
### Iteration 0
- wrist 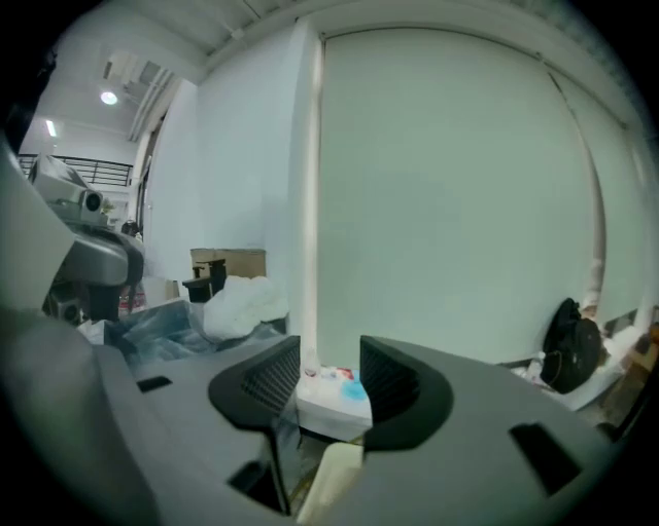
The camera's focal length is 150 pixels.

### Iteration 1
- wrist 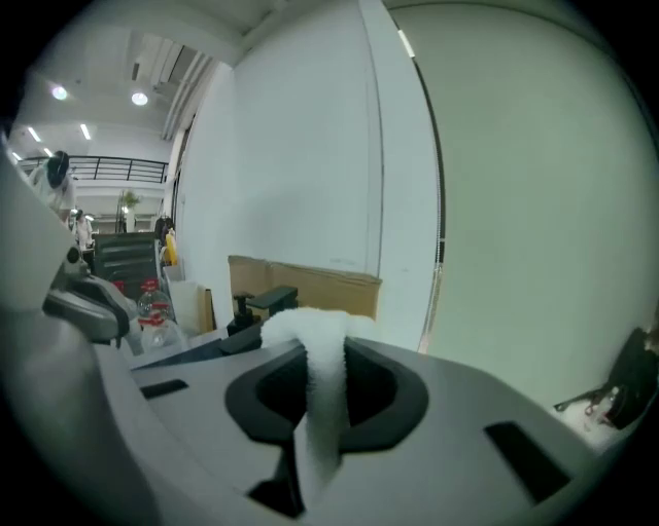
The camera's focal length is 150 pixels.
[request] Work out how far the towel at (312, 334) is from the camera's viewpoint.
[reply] roughly 9.6cm
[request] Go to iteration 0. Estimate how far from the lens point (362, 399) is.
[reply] roughly 50.2cm
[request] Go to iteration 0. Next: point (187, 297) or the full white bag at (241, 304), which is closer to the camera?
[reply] the full white bag at (241, 304)
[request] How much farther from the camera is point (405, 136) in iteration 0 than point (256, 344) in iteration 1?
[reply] 25.3cm
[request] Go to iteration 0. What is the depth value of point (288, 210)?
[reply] roughly 45.5cm
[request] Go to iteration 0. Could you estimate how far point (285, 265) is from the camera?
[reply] roughly 46.8cm
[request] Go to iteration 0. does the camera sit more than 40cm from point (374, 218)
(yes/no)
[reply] yes
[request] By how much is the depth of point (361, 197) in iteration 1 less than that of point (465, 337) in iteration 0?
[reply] 15.9cm
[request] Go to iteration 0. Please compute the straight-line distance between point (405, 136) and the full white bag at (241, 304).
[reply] roughly 78.3cm
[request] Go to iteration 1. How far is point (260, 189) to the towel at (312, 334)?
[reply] roughly 50.7cm
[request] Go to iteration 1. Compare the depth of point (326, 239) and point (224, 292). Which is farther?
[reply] point (224, 292)
